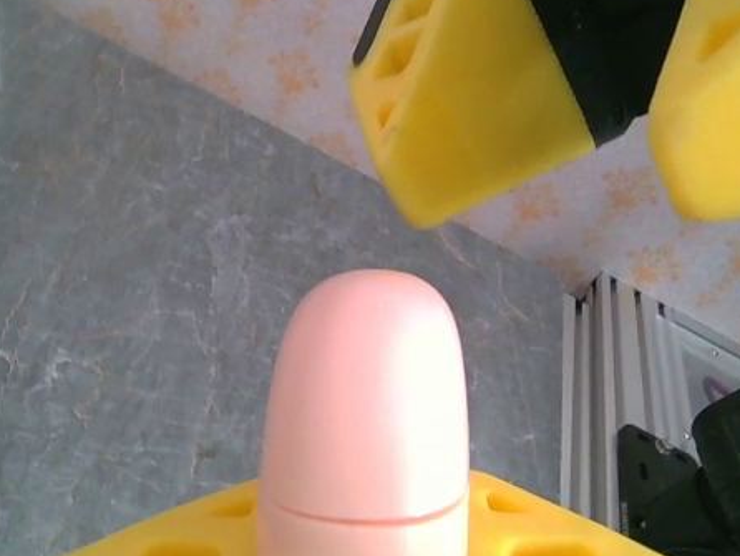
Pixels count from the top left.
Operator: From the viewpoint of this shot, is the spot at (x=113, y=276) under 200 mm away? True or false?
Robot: false
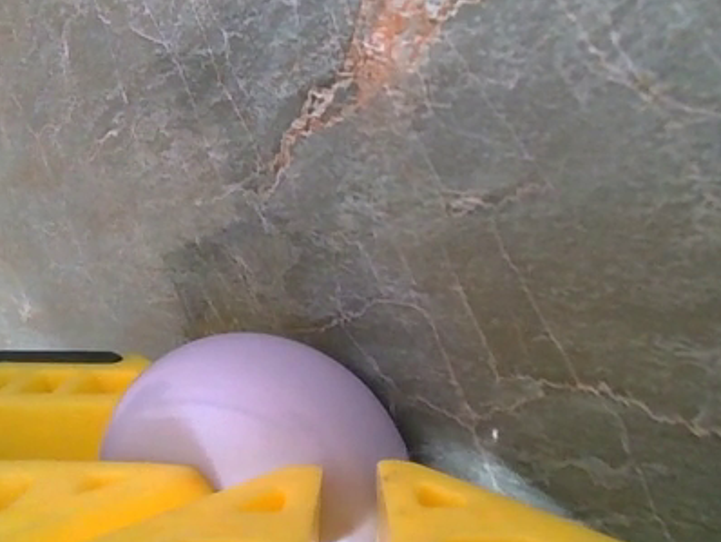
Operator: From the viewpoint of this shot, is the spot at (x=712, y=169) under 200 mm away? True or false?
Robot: true
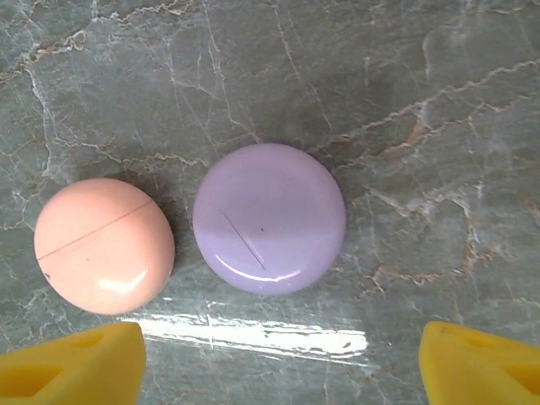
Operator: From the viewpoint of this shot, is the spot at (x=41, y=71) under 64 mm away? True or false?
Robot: false
